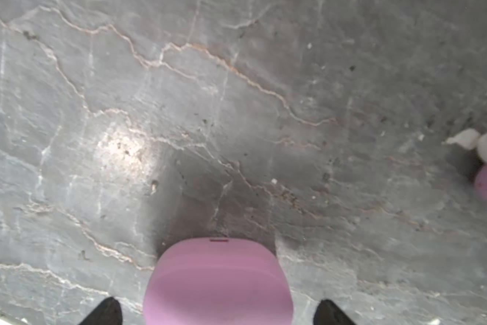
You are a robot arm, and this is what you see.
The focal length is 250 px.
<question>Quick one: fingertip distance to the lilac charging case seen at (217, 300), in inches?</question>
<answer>0.4</answer>
